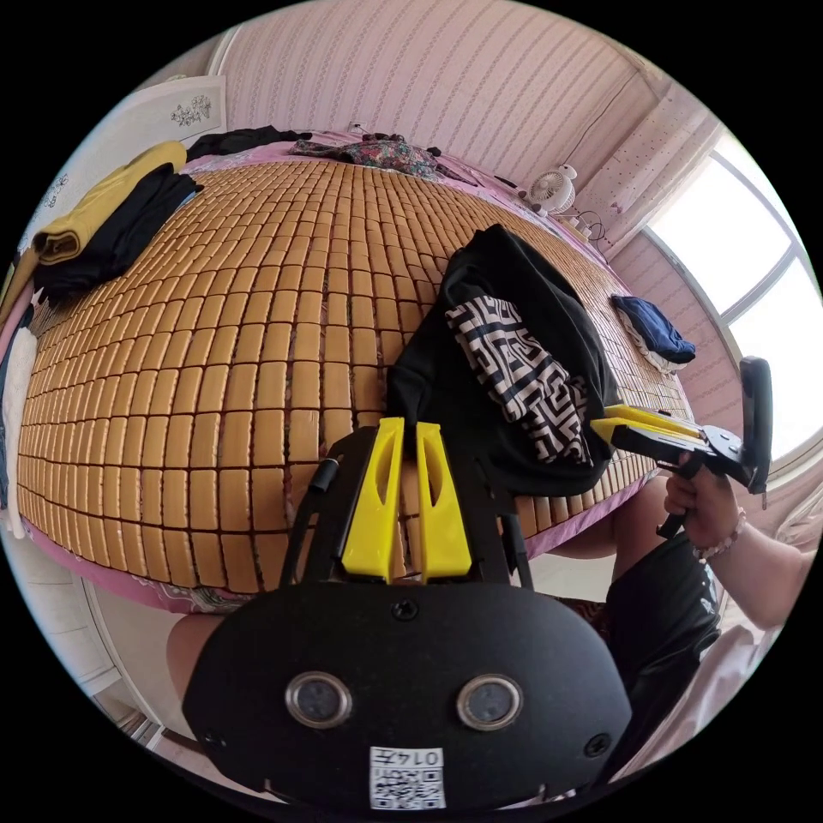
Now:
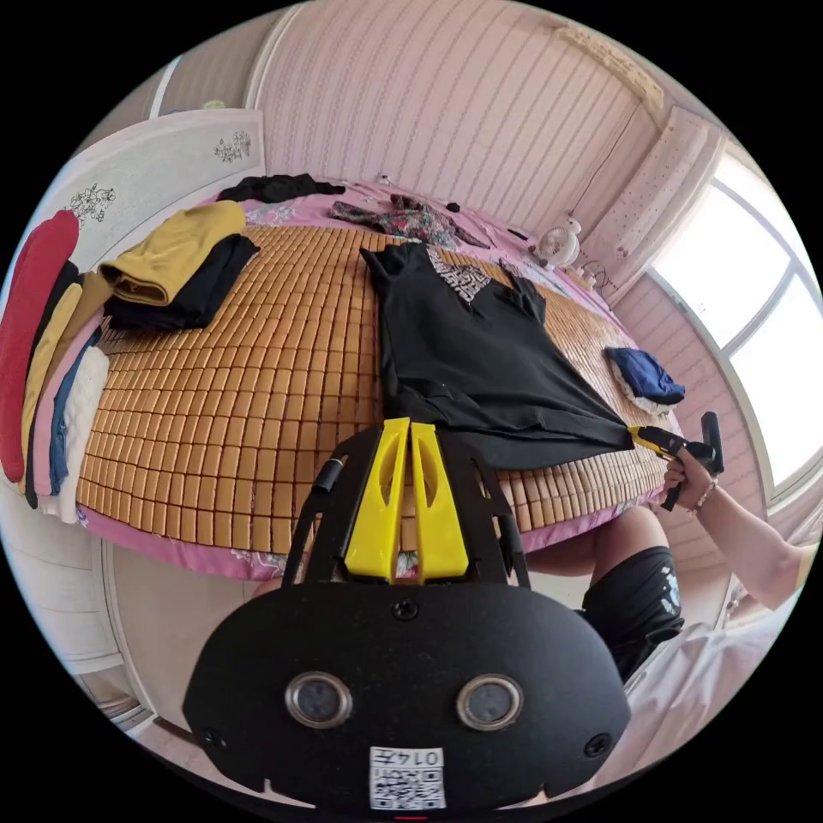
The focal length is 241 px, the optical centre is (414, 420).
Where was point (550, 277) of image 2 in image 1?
[544, 222]
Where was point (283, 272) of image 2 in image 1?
[224, 201]
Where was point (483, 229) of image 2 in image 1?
[467, 171]
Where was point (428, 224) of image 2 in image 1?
[405, 153]
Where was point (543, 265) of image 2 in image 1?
[535, 210]
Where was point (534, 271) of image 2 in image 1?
[527, 213]
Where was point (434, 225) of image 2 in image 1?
[412, 155]
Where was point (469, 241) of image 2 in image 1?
[453, 177]
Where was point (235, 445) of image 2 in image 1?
[124, 414]
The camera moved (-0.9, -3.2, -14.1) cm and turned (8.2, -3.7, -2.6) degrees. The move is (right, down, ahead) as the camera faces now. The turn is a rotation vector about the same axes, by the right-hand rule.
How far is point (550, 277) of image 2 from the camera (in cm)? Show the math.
In image 1: (544, 222)
Lens distortion: too large to triangulate
Estimated depth ≈ 105.6 cm
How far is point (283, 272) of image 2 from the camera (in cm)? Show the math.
In image 1: (224, 201)
Lens distortion: too large to triangulate
Estimated depth ≈ 46.9 cm
